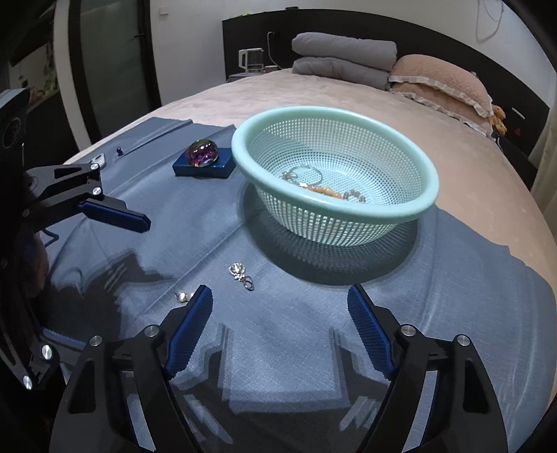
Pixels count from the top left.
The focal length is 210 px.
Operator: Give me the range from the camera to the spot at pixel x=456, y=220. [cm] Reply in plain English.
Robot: The spot at pixel x=456, y=220 appears at a camera distance of 21.4 cm.
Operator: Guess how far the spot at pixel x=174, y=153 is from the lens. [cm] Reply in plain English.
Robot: From the viewpoint of this photo, the spot at pixel x=174, y=153 is 30.5 cm away.
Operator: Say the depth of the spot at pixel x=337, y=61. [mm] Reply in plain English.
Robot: The distance between the lens and the spot at pixel x=337, y=61 is 901 mm.
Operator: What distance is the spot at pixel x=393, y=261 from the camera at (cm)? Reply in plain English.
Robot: From where the picture was taken, the spot at pixel x=393, y=261 is about 18.4 cm away.
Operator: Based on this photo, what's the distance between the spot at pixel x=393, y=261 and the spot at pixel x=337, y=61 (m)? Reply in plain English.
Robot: From the spot at pixel x=393, y=261 to the spot at pixel x=337, y=61 it is 1.249 m.
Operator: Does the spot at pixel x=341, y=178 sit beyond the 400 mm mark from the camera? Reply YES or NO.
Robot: NO
